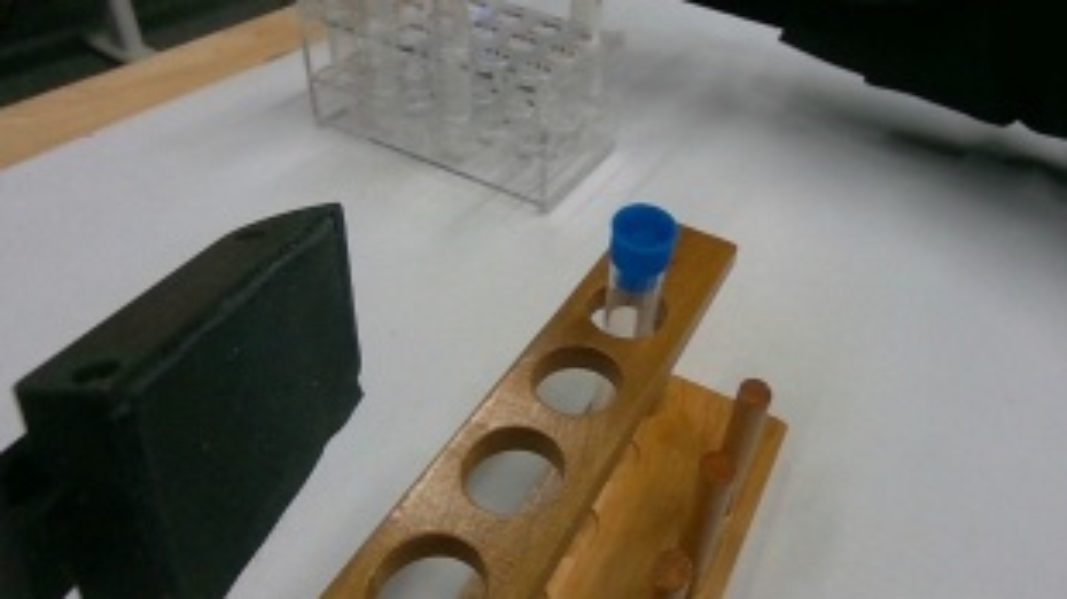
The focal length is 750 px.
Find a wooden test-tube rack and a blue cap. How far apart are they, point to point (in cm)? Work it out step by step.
Wooden test-tube rack: at (617, 545), depth ≈ 22.6 cm
Blue cap: at (645, 228), depth ≈ 18.3 cm
Gap across the image ≈ 9.8 cm
Depth gap = 22.6 - 18.3 = 4.3 cm
Straight-line distance = √(gap across the image² + depth gap²) = √(9.8² + 4.3²) = 10.7 cm
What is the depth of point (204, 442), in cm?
6.4
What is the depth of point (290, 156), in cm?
39.8
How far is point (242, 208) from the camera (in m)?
0.361
